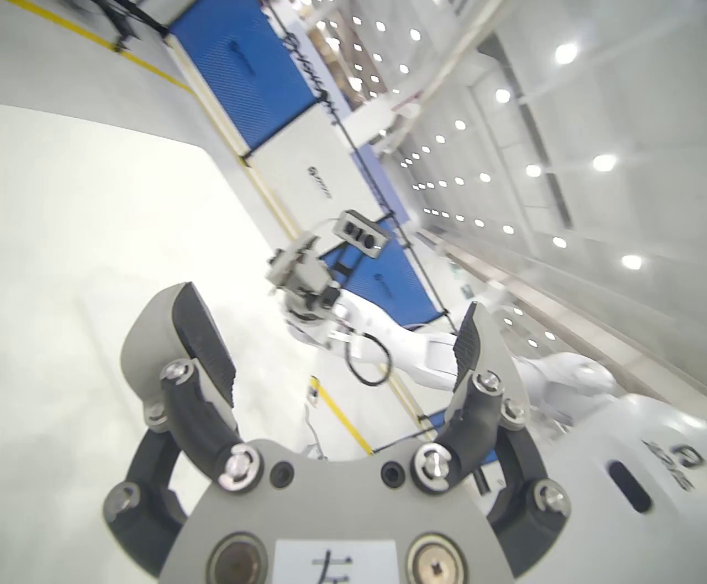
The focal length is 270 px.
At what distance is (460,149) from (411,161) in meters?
1.23

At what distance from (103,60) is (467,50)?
4.74m

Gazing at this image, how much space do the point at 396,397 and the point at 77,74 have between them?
4381 mm

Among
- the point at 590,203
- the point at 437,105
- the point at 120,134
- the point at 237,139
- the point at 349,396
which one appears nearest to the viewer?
the point at 120,134

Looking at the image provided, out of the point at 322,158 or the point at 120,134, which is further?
the point at 322,158

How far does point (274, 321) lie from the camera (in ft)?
1.89

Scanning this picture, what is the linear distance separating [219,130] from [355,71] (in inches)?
173.09

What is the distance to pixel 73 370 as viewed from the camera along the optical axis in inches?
8.62

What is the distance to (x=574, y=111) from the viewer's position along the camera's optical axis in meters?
3.13

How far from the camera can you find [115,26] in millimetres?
1608

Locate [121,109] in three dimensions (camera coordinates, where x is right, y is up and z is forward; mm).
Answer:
(-1323, 1093, 1457)

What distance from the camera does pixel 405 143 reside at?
6.08m

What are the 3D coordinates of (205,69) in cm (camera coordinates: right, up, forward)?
(-146.6, 237.5, 266.0)

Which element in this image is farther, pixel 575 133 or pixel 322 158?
pixel 575 133

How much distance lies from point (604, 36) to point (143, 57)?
14.834 ft

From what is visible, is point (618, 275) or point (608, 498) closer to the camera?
point (608, 498)

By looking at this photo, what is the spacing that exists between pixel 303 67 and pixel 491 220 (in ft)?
15.65

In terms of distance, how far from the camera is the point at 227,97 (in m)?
2.77

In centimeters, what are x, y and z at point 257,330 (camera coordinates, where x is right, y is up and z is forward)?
(-16.4, -7.3, 50.6)

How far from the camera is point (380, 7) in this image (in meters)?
4.52

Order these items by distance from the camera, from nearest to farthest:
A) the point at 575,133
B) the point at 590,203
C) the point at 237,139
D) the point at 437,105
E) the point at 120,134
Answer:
1. the point at 120,134
2. the point at 237,139
3. the point at 575,133
4. the point at 590,203
5. the point at 437,105

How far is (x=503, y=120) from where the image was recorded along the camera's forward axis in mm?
4112

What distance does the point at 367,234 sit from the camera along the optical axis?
0.32 meters
